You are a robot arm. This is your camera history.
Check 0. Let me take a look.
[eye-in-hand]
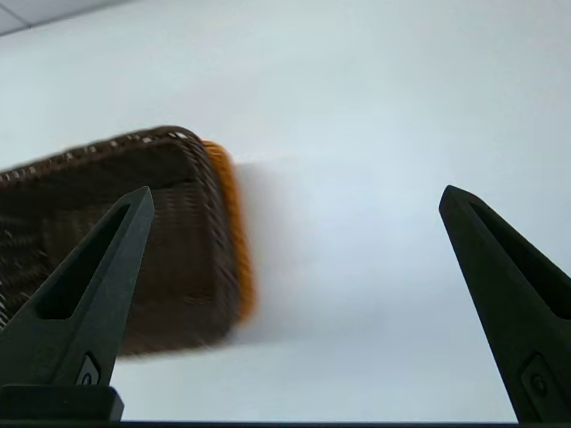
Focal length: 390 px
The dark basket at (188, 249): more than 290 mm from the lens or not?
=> yep
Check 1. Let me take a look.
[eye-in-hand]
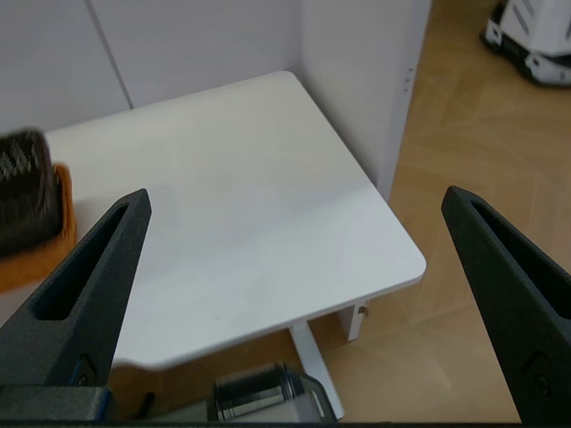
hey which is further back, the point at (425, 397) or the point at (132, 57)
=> The point at (425, 397) sits farther back.
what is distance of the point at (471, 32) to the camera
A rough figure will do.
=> Close to 2323 mm.
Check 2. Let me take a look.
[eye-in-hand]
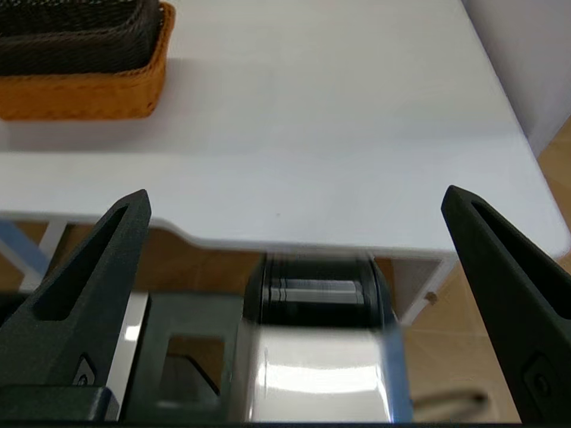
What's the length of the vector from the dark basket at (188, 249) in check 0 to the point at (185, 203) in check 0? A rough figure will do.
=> About 58 mm, straight-line.
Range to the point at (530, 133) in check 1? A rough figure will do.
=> About 1757 mm.
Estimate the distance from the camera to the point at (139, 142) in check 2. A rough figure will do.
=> Approximately 519 mm.
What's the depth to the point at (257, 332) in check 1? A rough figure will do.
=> The depth is 504 mm.
